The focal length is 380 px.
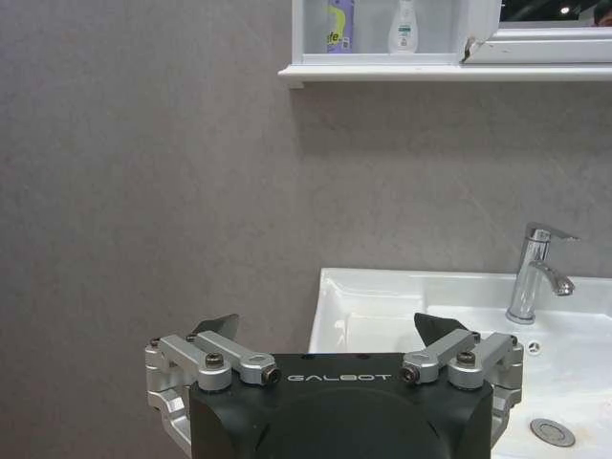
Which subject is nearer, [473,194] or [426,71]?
[426,71]

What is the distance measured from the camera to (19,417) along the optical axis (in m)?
1.004

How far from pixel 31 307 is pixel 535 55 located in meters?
1.177

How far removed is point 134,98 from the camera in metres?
0.769

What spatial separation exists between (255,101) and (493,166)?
0.487 metres

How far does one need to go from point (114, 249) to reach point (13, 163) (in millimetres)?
286

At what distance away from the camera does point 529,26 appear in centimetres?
59.3

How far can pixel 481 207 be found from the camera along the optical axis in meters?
0.756

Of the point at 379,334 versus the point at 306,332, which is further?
the point at 306,332

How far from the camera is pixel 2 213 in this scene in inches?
33.83

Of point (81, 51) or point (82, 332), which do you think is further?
point (82, 332)

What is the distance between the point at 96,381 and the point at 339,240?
724 mm

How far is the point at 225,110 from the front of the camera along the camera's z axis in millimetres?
759

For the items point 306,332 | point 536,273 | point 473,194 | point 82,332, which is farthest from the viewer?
point 82,332

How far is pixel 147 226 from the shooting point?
83.5cm

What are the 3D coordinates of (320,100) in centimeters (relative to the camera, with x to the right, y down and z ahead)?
(2.5, -26.1, 73.5)

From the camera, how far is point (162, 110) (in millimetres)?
770

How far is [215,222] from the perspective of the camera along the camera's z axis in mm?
819

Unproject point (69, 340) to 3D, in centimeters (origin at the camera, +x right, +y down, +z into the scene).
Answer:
(-59.4, 26.5, 92.9)

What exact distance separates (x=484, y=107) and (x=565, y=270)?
0.375 metres

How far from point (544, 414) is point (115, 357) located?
93.3 centimetres

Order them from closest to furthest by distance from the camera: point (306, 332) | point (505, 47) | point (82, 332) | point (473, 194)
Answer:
point (505, 47)
point (473, 194)
point (306, 332)
point (82, 332)

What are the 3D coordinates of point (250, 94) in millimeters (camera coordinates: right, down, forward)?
(-115, -279, 746)
